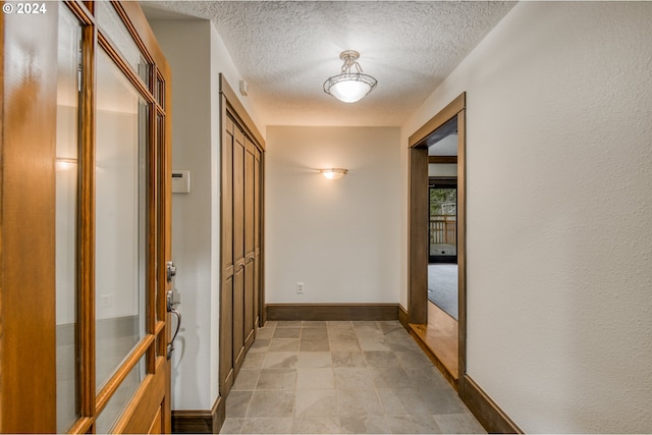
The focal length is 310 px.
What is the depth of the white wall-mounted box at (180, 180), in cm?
189.6
